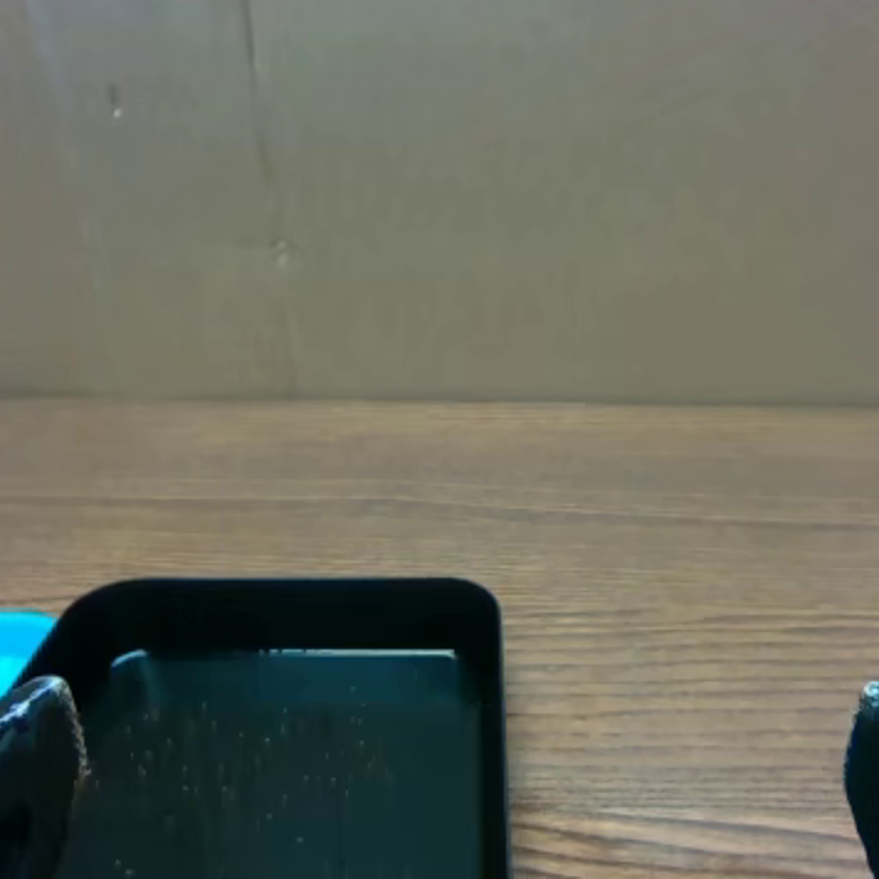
What is the forward (approach-axis) distance from the jaw tips to the black tray at (287, 697) in meters? Reply in plain English.
Still 0.192 meters.

how much do we shift the wrist sideways to center the fingers on the black tray at (287, 697)
[meters] Reply in plain English.
Should be 0.075 meters left.

